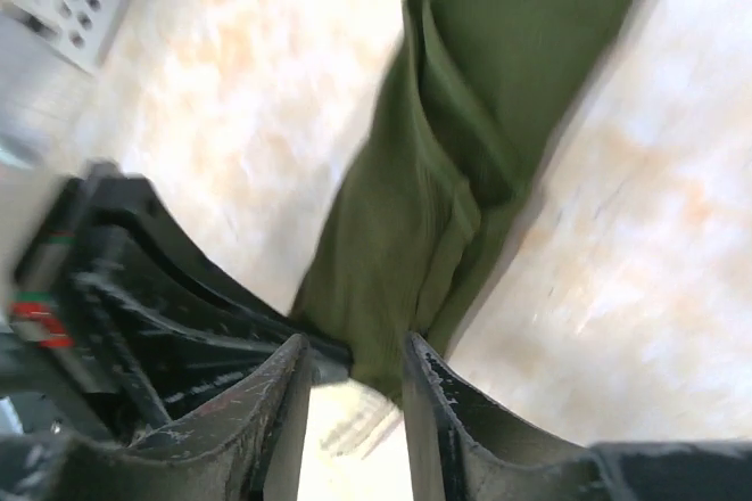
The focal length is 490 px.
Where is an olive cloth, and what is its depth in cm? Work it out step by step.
Position in the image: (494, 62)
Edges: (372, 127), (521, 206)
Span in the image = √((521 − 372)² + (206 − 127)²) = 169 px
Actual span ≈ 7.1 cm
Distance from the camera = focal length × actual span ÷ span in the image = 490 × 7.1 ÷ 169 = 20.6 cm
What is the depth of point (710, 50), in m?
0.179
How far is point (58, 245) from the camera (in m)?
0.146
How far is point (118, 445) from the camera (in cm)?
19.0
